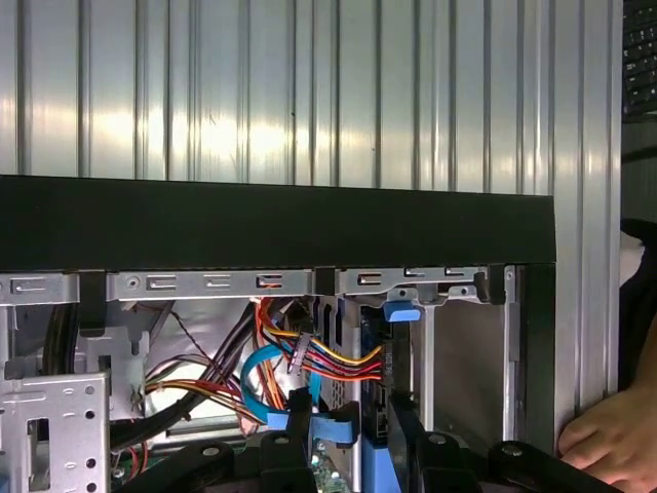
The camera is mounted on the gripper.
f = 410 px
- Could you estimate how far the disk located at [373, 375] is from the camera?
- About 8.0 inches
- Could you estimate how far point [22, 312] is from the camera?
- About 6.6 inches
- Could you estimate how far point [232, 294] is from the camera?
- About 6.9 inches
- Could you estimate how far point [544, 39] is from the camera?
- About 16.6 inches
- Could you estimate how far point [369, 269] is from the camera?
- About 7.6 inches
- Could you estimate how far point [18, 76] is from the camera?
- About 11.6 inches
